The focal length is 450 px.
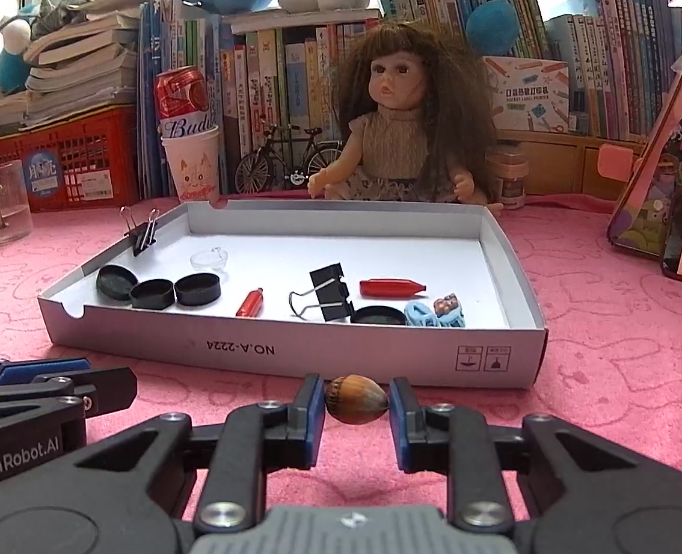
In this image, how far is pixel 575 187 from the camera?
527mm

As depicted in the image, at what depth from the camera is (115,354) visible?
0.246 metres

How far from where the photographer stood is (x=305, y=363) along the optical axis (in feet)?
0.726

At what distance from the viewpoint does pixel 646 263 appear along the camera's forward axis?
35.3 cm

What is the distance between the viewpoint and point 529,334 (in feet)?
0.645

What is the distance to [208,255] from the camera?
0.346 metres

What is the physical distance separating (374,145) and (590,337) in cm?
33.2

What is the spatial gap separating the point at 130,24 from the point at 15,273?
391 mm

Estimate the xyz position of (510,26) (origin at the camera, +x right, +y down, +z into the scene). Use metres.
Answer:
(0.215, -0.323, 0.482)

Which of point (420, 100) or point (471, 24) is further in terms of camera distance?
point (471, 24)

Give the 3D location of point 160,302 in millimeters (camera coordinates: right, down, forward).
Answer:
(-126, 17, 296)

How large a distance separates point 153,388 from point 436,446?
0.575ft

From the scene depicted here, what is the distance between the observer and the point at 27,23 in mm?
541

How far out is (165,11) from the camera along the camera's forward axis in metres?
0.514

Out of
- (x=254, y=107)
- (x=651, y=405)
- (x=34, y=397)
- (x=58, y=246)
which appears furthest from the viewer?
(x=254, y=107)

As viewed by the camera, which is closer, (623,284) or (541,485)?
(541,485)

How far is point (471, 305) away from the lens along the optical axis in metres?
0.293

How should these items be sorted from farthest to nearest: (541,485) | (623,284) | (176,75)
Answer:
(176,75) > (623,284) > (541,485)

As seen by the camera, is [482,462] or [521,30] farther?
[521,30]

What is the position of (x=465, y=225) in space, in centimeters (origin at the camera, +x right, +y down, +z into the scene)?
(11.6, -4.8, 40.5)

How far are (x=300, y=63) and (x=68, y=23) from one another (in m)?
0.465

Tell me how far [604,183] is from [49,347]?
2.036 ft

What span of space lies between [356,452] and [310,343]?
5.8 cm
